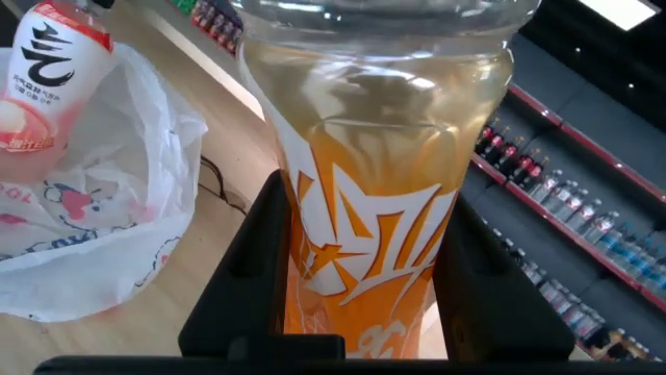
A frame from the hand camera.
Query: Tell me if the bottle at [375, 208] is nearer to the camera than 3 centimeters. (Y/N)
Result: N
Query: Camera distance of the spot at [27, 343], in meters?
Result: ~0.242 meters
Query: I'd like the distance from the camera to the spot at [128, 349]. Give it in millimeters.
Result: ~281 millimeters
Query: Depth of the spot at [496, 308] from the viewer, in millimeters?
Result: ~71 millimeters
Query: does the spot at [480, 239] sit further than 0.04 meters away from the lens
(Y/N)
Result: Y
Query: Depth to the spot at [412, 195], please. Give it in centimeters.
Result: ~7.9 centimeters
